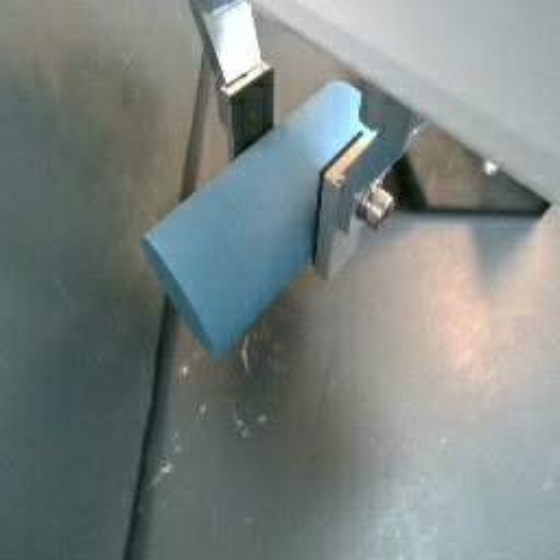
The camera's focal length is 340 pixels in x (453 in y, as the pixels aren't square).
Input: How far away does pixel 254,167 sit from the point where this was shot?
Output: 0.136 m.
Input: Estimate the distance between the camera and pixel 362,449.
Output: 0.149 m.
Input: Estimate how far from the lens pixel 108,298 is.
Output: 0.144 m.
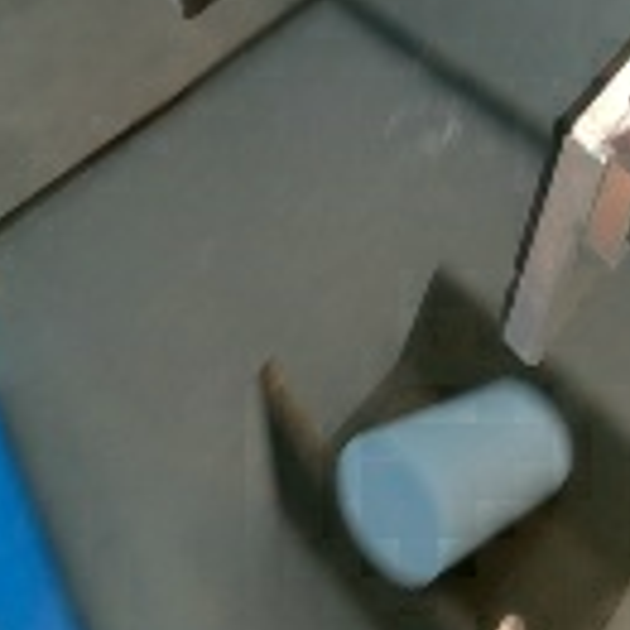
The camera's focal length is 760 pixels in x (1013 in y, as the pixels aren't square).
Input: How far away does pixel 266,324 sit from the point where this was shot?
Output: 0.379 m.
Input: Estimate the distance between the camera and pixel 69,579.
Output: 0.316 m.
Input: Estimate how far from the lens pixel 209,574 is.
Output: 0.315 m.
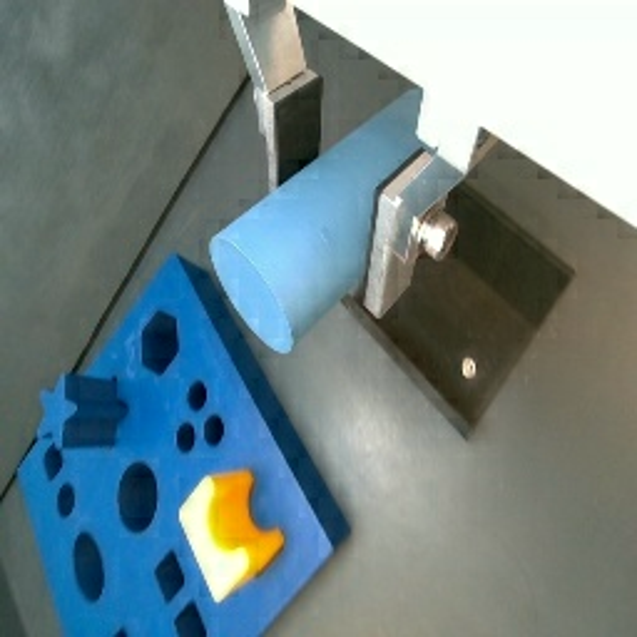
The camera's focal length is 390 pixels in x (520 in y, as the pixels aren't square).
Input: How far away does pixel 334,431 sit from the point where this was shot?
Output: 0.321 m.
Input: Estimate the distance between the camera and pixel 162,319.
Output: 0.352 m.
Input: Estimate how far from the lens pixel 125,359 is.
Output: 0.346 m.
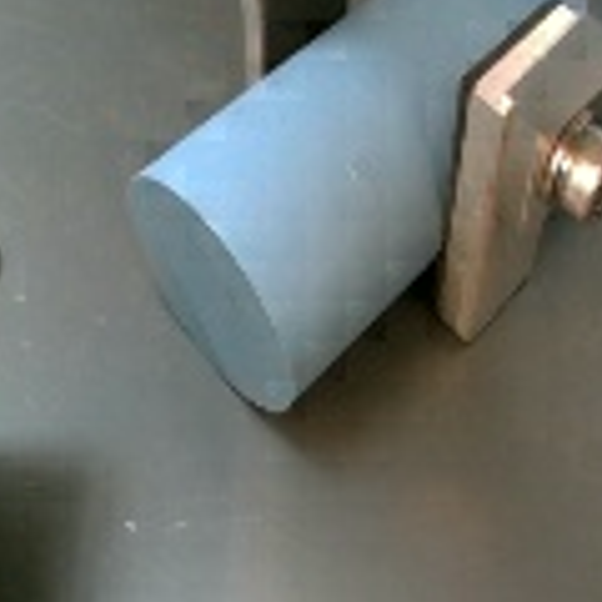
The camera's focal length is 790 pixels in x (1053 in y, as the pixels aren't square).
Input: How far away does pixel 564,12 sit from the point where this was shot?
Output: 0.116 m.
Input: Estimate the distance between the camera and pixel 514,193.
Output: 0.120 m.
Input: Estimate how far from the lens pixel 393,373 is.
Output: 0.134 m.
